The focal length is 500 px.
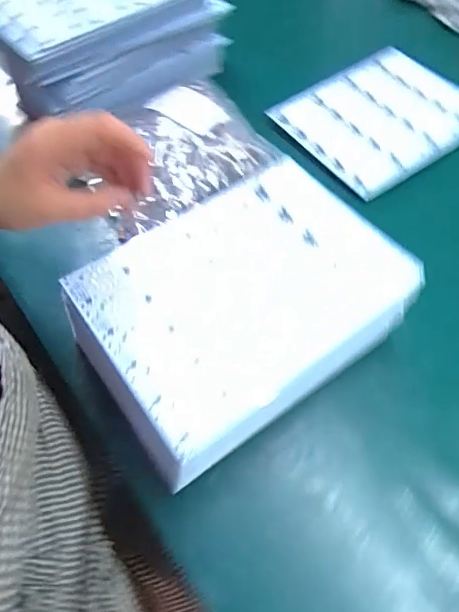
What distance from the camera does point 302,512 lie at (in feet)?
1.332

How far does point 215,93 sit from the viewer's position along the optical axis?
60.0cm

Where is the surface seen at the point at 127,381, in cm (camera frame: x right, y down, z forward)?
(-7.2, 5.3, 34.9)

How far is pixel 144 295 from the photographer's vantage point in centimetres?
38.3

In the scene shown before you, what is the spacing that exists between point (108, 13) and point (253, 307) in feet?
1.268

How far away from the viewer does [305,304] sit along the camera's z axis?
386 mm

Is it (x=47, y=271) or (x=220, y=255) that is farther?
(x=47, y=271)

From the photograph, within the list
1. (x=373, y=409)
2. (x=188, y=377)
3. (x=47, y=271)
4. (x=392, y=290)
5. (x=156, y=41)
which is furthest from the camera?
(x=156, y=41)

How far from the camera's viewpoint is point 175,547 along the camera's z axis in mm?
385

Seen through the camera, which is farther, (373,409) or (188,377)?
(373,409)

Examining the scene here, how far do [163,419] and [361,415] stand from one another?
0.184m

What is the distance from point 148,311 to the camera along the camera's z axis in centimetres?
37.6

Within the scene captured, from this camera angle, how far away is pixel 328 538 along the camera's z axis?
0.397 meters

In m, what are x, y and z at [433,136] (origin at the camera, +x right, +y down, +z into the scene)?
(0.243, -0.202, 0.587)

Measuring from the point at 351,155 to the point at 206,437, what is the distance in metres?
0.402

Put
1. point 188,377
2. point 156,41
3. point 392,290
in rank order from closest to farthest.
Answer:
point 188,377, point 392,290, point 156,41

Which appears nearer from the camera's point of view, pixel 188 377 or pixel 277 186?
pixel 188 377

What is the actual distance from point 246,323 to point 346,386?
0.123 meters

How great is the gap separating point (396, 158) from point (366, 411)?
1.011ft

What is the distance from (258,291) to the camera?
1.288 ft

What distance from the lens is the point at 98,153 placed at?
307 mm

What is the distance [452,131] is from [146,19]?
38.0 cm

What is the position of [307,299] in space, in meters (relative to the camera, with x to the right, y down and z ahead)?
(0.061, -0.005, 0.387)
